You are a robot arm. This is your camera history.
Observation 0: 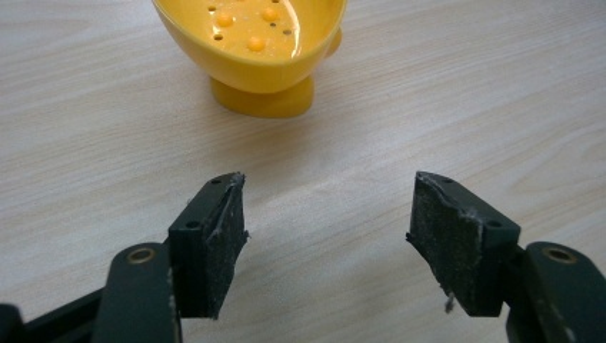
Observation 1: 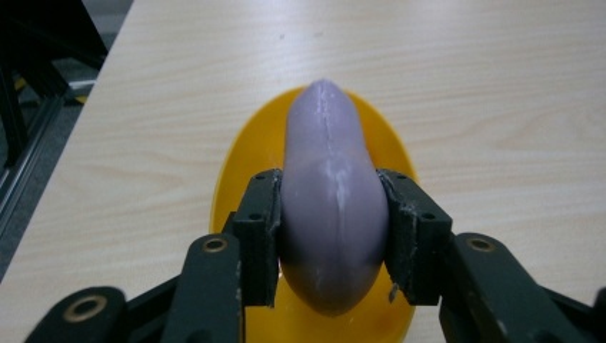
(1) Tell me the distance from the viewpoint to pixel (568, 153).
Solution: 20.0 cm
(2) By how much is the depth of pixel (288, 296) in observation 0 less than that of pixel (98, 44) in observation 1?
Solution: 129.0 cm
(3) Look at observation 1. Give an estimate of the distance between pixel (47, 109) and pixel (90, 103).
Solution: 147.6 cm
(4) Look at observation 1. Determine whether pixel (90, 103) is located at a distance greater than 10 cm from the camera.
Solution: yes
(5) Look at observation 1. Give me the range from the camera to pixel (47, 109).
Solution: 134.5 cm
